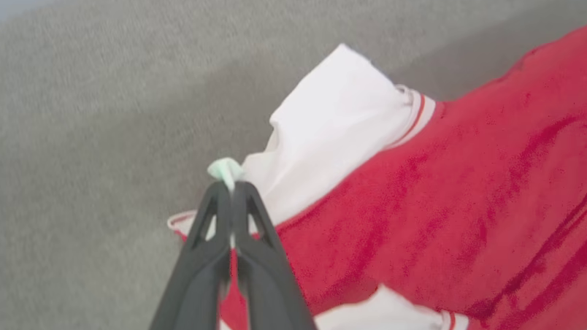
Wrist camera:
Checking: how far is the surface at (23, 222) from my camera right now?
21.5 centimetres.
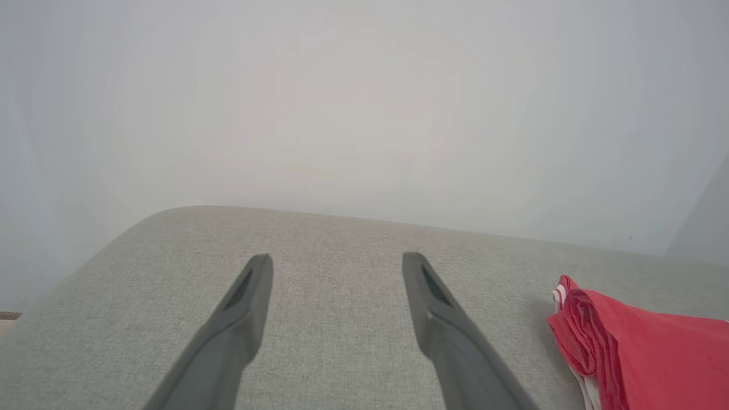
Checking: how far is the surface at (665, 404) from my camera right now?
20.6 centimetres.
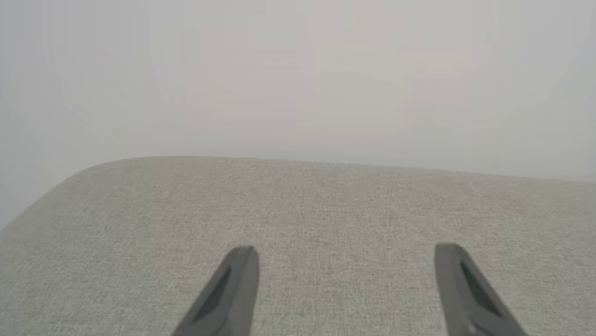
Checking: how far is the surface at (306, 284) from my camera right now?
29.0 centimetres.
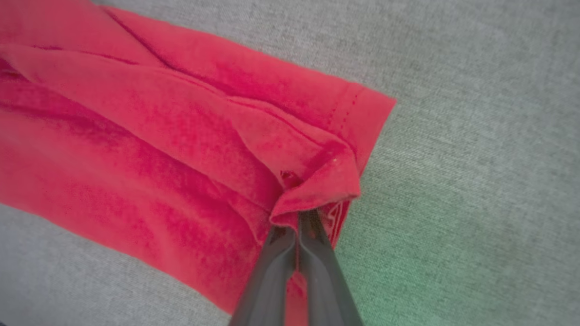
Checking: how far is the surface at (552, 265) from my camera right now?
9.1 centimetres.
